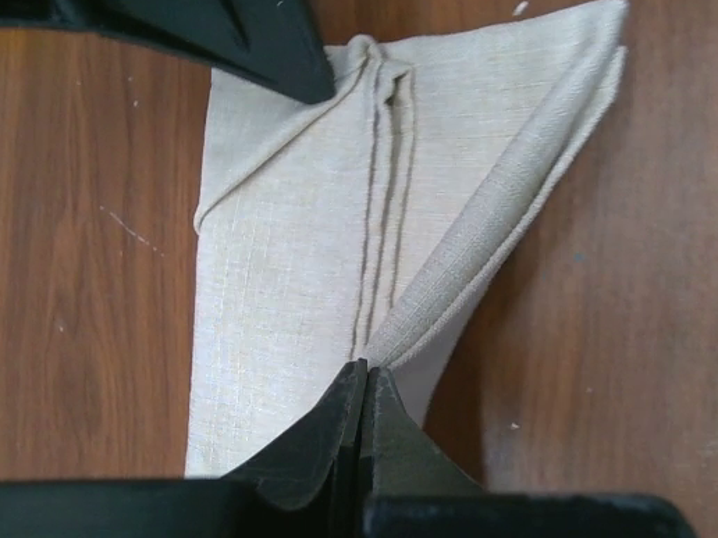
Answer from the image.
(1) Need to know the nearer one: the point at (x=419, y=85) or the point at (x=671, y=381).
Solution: point at (x=671, y=381)
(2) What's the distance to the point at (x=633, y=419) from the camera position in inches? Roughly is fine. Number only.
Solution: 7
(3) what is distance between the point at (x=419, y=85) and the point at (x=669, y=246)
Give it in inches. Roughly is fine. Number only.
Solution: 4
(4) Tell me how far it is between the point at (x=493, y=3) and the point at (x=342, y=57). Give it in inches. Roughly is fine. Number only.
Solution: 2
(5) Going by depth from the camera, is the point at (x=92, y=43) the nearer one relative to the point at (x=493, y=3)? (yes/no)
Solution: no
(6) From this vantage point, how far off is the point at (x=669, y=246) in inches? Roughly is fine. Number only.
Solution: 7
